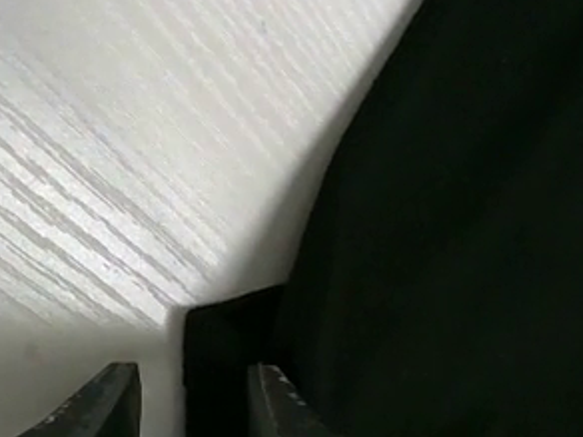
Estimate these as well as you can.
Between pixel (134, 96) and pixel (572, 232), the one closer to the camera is pixel (134, 96).
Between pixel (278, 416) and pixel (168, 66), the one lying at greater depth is pixel (168, 66).
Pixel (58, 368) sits 6 inches from the camera.
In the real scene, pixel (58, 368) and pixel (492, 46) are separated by 5 inches, point to point.
